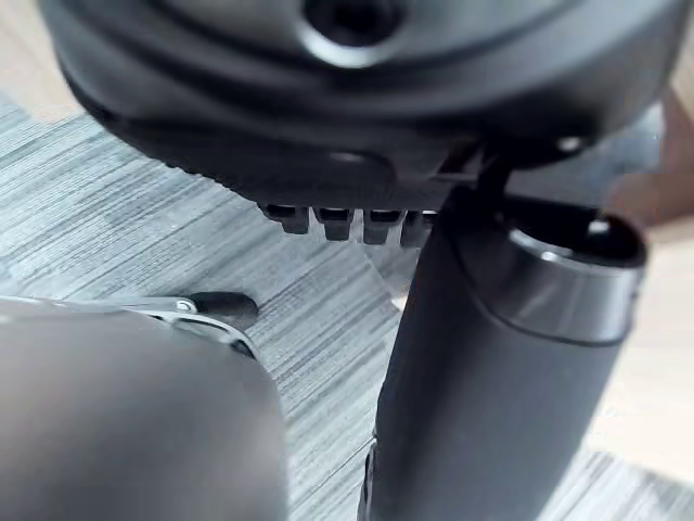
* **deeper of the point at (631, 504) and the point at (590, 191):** The point at (631, 504).
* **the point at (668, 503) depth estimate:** 0.78 m.
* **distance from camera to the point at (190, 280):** 0.54 m.
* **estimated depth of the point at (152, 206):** 0.53 m.
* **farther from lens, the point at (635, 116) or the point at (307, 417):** The point at (307, 417).
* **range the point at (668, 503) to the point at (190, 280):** 1.22 m.
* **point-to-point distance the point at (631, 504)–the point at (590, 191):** 1.09 m.
